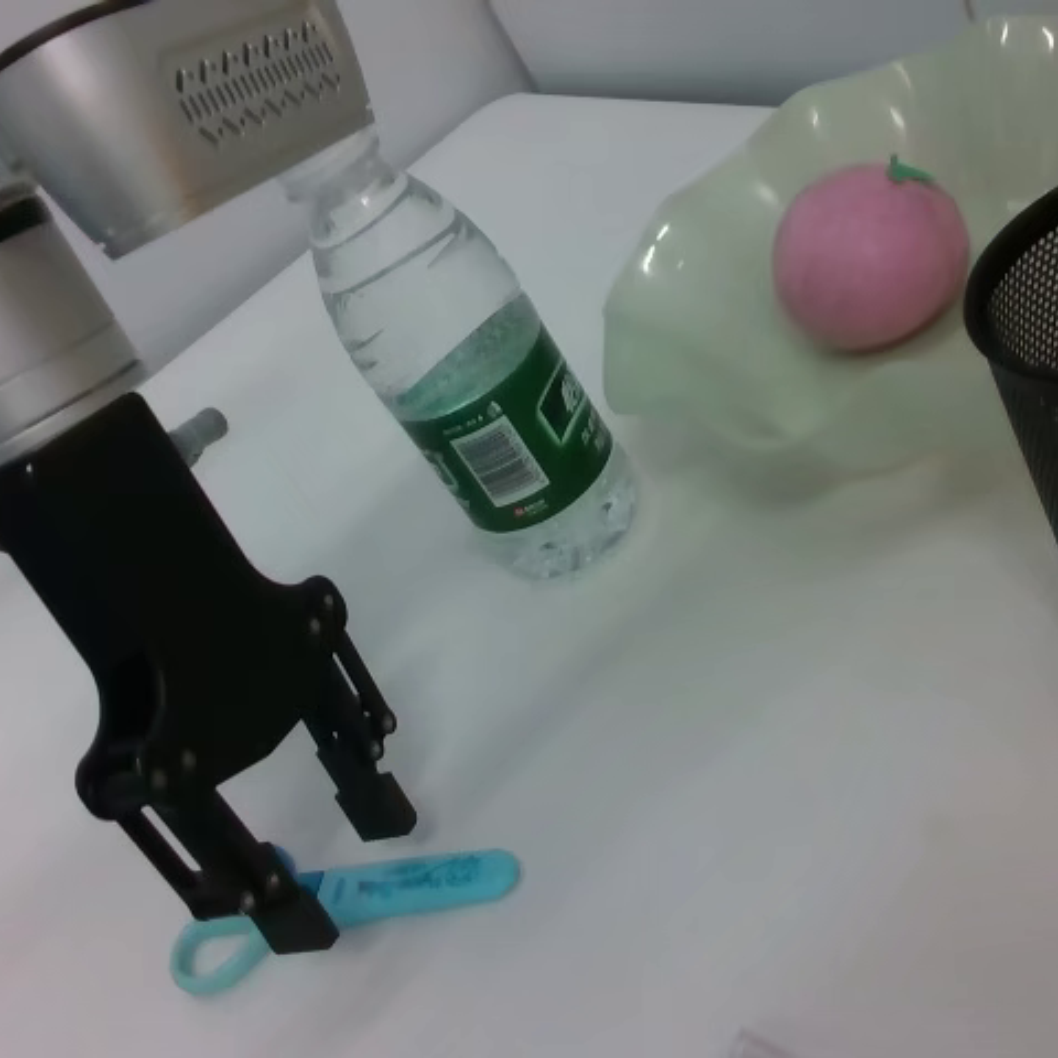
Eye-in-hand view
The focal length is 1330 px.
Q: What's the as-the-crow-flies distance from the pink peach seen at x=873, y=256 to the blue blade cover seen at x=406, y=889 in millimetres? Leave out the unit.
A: 250
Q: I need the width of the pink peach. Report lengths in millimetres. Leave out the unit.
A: 66
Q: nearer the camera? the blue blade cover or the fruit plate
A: blue blade cover
